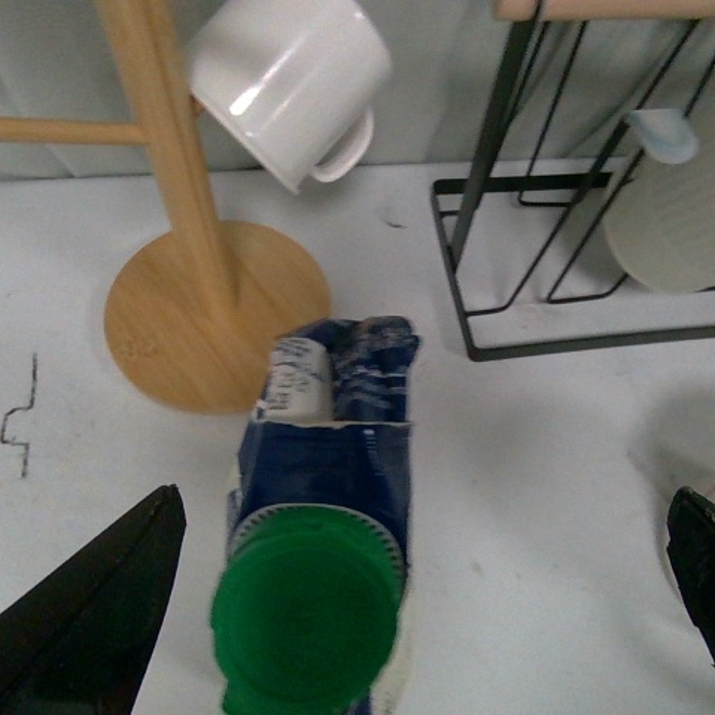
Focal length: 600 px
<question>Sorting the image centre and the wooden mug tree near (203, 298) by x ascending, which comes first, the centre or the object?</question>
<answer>the object</answer>
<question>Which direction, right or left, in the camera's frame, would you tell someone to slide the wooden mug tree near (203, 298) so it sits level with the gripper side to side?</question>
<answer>right</answer>
